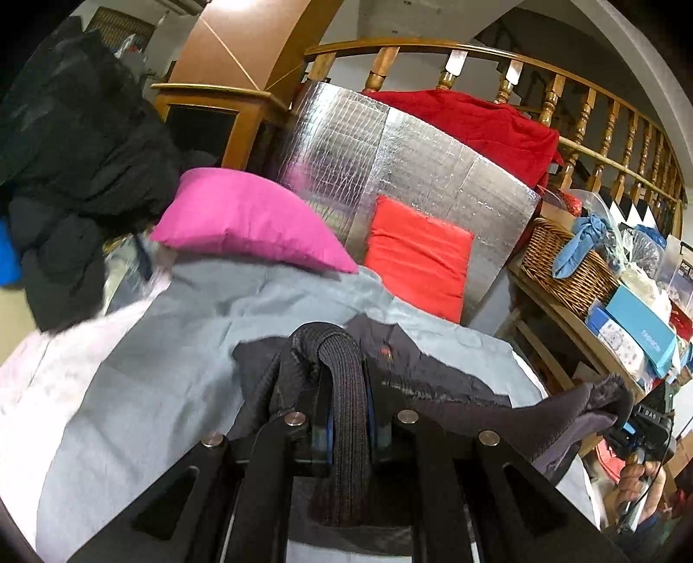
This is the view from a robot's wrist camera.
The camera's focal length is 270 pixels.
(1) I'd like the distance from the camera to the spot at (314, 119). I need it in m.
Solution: 0.768
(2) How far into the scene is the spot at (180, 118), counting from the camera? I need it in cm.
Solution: 56.2
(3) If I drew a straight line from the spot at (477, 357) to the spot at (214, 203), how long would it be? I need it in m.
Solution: 0.714
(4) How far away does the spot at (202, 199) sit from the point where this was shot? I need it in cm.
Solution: 37.5
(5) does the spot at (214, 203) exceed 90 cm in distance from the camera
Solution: no
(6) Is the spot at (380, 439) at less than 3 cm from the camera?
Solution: no
